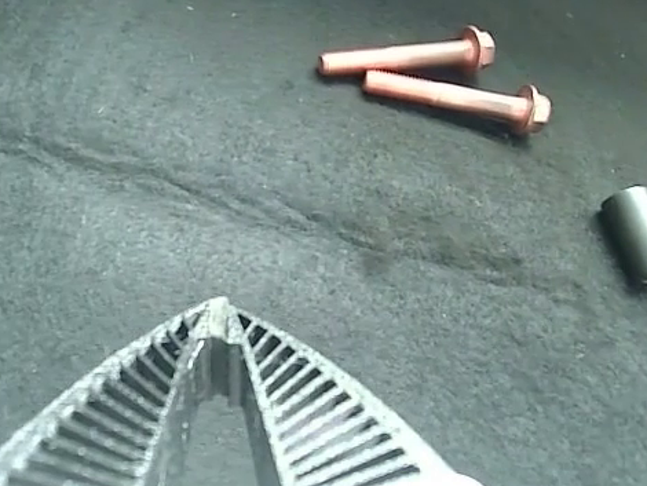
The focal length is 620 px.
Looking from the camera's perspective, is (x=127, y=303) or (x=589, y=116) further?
(x=589, y=116)

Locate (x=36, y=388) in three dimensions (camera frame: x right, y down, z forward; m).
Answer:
(-0.075, 0.038, 0.160)

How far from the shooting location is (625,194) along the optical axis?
24.3 centimetres

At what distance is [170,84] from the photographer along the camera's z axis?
8.34 inches

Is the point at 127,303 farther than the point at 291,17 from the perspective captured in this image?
No

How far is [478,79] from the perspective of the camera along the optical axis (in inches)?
10.23

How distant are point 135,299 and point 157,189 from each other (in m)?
0.04

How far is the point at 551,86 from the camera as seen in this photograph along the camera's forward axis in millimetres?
272

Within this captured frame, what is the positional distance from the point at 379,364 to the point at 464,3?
171mm

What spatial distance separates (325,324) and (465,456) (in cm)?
5.6

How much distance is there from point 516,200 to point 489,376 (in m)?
0.07

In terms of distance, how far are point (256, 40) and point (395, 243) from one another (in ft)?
0.30

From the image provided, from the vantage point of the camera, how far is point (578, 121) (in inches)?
10.56

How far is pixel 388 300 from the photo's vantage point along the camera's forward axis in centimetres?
20.5

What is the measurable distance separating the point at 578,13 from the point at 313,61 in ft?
0.47

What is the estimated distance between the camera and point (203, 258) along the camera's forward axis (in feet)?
0.62

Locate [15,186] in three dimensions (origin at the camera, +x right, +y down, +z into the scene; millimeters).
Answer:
(-92, -17, 180)

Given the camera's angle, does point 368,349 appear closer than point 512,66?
Yes

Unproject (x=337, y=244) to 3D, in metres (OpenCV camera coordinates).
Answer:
(0.005, 0.000, 0.207)

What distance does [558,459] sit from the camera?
0.660 ft

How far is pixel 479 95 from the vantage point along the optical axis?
24.3 cm
